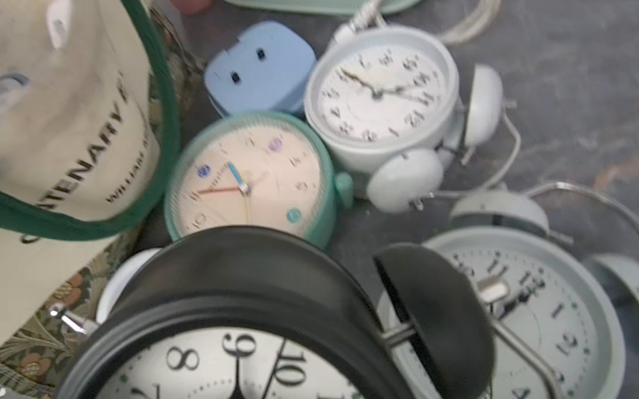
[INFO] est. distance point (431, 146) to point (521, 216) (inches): 3
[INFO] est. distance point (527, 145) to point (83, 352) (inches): 13
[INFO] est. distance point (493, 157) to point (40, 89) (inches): 12
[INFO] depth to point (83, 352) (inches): 3
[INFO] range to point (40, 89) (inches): 6
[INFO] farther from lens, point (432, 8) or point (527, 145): point (432, 8)
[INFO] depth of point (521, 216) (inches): 10
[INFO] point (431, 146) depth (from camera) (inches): 12
